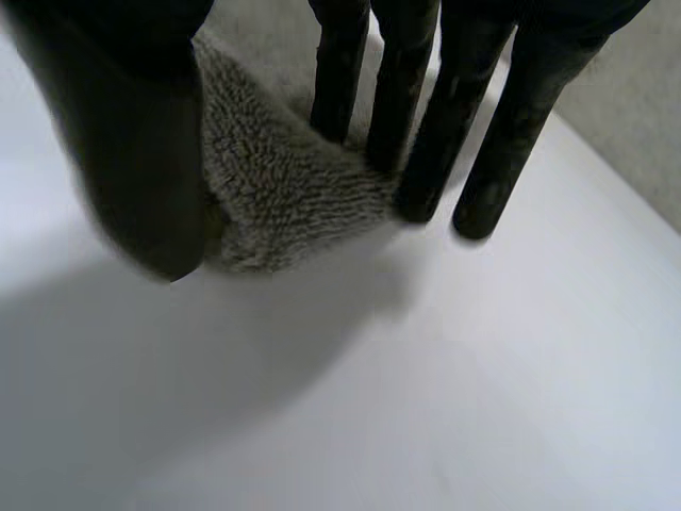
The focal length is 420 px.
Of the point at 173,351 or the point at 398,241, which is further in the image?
the point at 398,241

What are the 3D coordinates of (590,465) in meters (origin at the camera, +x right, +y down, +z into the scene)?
(0.114, 0.096, 0.187)

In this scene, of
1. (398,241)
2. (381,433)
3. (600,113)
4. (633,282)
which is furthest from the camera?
(600,113)

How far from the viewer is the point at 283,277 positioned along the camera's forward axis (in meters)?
0.16

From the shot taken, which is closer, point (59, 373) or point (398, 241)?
point (59, 373)

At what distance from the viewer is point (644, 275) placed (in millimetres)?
380

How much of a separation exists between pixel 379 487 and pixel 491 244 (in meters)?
0.17

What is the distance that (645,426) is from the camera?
0.23 meters

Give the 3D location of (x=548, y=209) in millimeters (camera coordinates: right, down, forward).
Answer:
(173, -35, 341)

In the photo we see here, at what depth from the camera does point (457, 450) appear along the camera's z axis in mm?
153

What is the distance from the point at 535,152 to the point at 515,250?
7.82 inches

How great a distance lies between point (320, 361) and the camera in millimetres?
144

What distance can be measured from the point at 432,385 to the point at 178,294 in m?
0.10

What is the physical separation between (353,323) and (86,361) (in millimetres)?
89

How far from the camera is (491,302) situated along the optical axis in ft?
0.71

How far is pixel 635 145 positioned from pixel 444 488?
0.61 m

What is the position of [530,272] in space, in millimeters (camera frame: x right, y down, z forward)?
(120, 12, 260)

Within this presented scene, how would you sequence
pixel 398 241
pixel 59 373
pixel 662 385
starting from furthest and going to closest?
pixel 662 385
pixel 398 241
pixel 59 373

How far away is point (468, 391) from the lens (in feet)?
0.57

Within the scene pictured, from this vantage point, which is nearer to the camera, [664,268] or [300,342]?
[300,342]

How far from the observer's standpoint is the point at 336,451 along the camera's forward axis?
0.422 feet

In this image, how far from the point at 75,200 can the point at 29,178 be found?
1.6 cm

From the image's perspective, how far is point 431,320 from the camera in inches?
7.31
